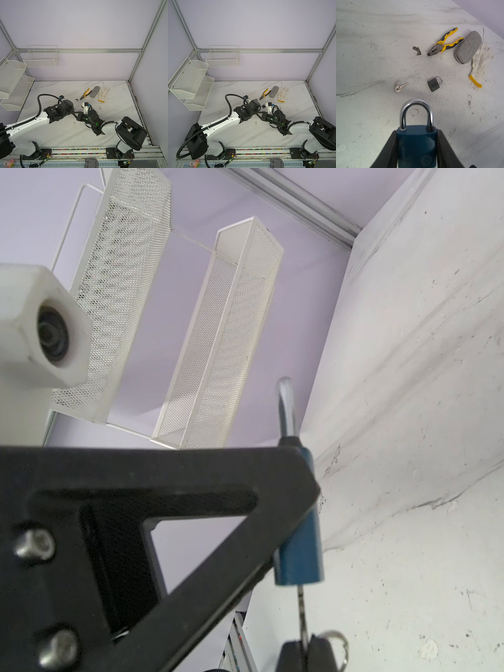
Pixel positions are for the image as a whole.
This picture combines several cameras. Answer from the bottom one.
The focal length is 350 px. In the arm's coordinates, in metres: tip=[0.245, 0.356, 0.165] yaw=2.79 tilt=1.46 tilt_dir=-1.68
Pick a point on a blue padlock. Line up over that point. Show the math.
Blue padlock: at (300, 534)
Spot straight below the gripper: (299, 657)
Error right in the image ≈ 0.023 m
Error up in the image ≈ 0.019 m
Image right, in the arm's axes = (cos(yaw), sin(yaw)) = (cos(2.79), sin(2.79)) = (-0.939, 0.344)
Image up, in the arm's axes = (-sin(yaw), cos(yaw)) = (-0.344, -0.939)
Move = error right × image right + error up × image up = 0.023 × (-0.939, 0.344) + 0.019 × (-0.344, -0.939) = (-0.028, -0.010) m
Target = tip + move = (0.245, 0.356) + (-0.028, -0.010) = (0.217, 0.346) m
Distance to move = √((-0.028)² + (-0.010)²) = 0.030 m
Already lined up (within 0.02 m)? 0.030 ≥ 0.02, so no
